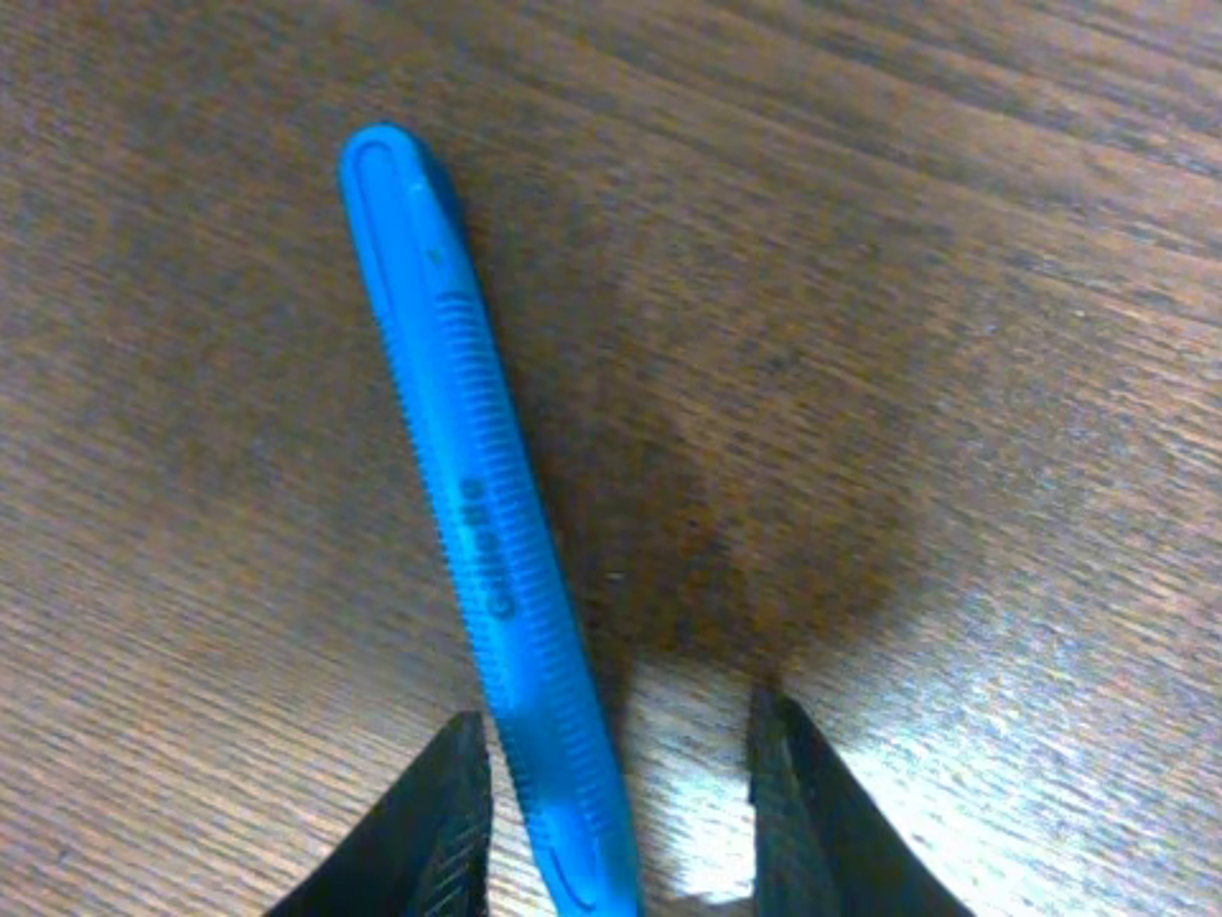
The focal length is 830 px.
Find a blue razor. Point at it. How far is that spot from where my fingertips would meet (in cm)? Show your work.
Where the fingertips would meet: pixel (587, 760), depth ≈ 9.5 cm
Blue razor: pixel (395, 182), depth ≈ 8.6 cm
Forward = object depth - fingertip depth = 8.6 - 9.5 = -0.9 cm
Right of the fingertips ≈ -2.0 cm
Down from the fingertips ≈ -6.3 cm
Straight-line distance = sqrt(forward^2 + right^2 + down^2) = sqrt((-0.9)^2 + (-2.0)^2 + (-6.3)^2) = 6.7 cm
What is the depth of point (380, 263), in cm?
8.7
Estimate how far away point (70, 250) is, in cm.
10.1
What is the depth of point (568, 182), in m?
0.093
